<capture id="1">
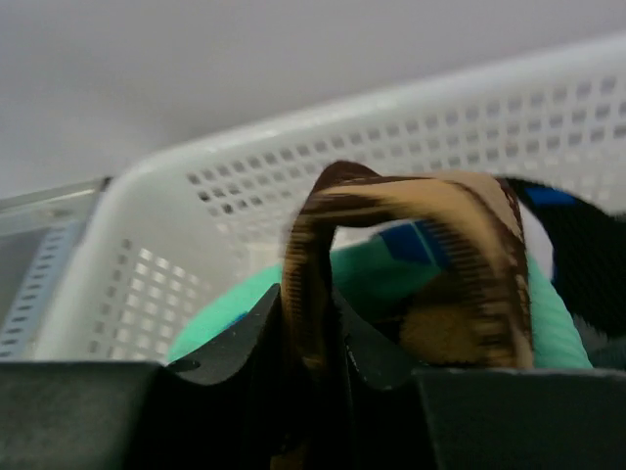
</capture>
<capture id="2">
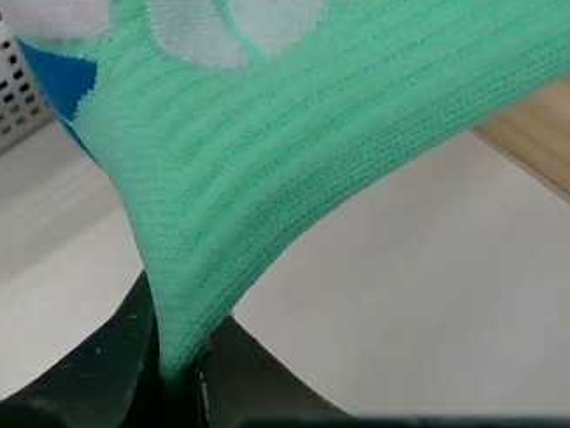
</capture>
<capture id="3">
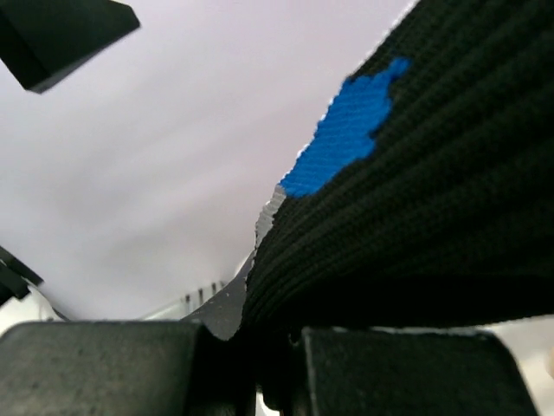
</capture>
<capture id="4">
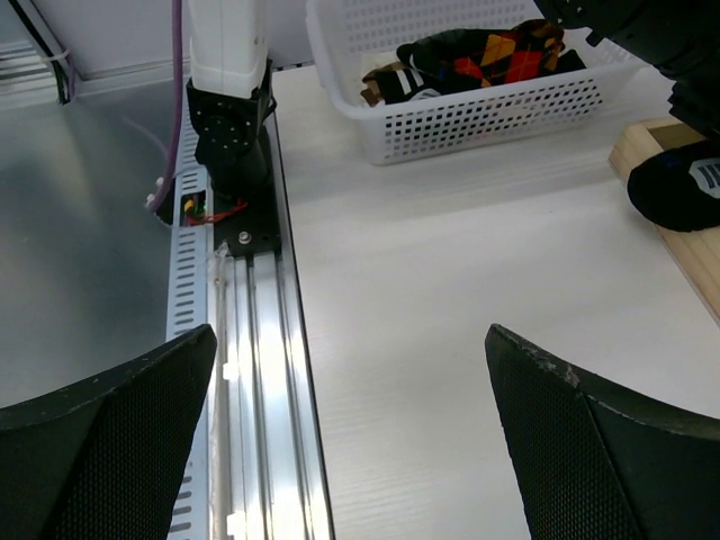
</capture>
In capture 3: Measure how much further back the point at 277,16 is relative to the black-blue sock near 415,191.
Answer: 40.7 centimeters.
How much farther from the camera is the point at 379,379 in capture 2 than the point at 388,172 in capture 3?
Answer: 26.0 centimeters.
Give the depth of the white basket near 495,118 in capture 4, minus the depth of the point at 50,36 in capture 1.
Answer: 17.7 centimeters.
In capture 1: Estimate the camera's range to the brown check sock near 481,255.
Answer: 9.1 centimeters.
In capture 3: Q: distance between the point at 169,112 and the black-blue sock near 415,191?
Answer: 49.8 centimeters.
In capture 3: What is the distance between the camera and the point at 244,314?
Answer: 8.1 centimeters.
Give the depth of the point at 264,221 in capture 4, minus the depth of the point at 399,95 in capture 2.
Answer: 38.7 centimeters.
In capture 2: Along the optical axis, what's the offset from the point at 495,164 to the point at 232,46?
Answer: -28.4 centimeters.
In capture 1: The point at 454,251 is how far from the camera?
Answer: 9.4 centimeters.
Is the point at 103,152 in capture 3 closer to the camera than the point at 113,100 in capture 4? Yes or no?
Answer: Yes.
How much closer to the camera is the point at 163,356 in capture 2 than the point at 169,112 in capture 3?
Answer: 40.3 centimeters.
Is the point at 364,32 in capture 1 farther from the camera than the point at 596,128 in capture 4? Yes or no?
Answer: No.
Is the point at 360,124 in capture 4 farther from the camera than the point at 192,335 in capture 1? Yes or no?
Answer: Yes.
